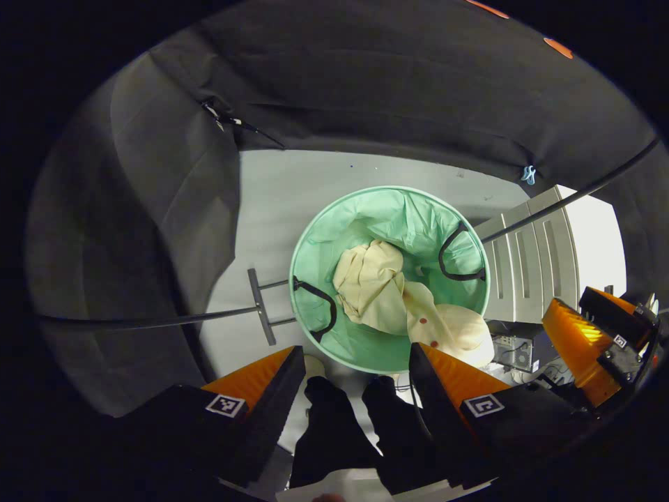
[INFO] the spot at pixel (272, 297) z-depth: 0.879 m
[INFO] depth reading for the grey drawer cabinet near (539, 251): 0.443 m
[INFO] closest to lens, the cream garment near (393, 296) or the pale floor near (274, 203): The cream garment
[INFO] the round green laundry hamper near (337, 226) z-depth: 0.484 m
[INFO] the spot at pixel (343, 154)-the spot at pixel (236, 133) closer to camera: The spot at pixel (236, 133)
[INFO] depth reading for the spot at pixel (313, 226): 0.434 m
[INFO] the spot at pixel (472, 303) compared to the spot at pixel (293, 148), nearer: The spot at pixel (472, 303)
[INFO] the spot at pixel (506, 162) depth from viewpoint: 0.866 m
